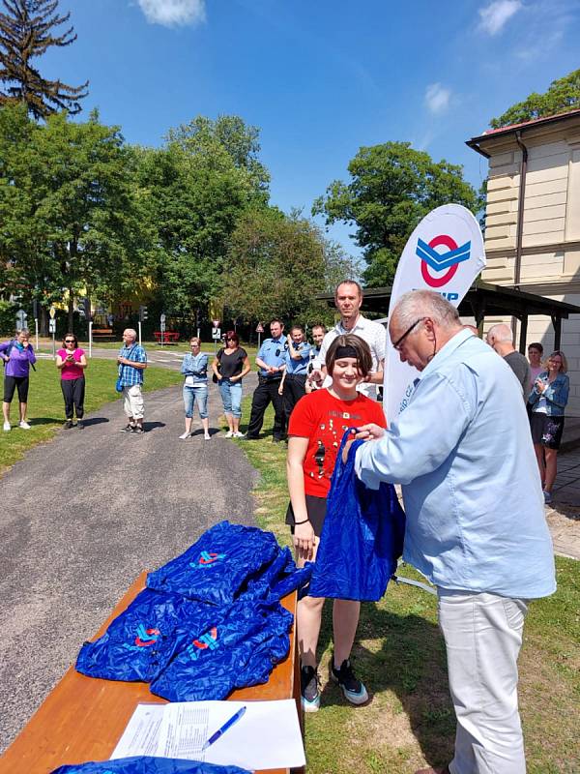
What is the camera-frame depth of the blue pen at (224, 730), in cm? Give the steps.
Edge pixels: (202, 749), (246, 707)
Actual size across the view ≈ 20.9 cm
Apparent size = sqrt((246 - 202)^2 + (749 - 707)^2) = 61 px
Focal length ≈ 530 px
Distance = focal length * actual size / apparent size = 530 * 20.9 / 61 = 181.6 cm
